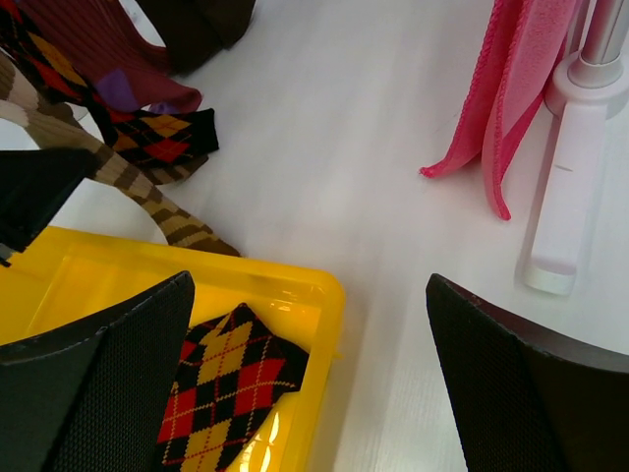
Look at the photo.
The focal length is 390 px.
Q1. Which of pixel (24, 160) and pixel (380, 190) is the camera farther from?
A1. pixel (380, 190)

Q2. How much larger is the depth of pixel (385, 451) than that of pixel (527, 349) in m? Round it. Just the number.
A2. 0.18

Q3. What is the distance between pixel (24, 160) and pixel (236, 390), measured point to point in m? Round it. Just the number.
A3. 0.22

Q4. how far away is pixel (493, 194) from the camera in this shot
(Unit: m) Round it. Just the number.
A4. 0.28

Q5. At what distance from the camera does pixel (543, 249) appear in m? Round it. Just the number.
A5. 0.26

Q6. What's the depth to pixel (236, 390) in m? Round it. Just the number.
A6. 0.30

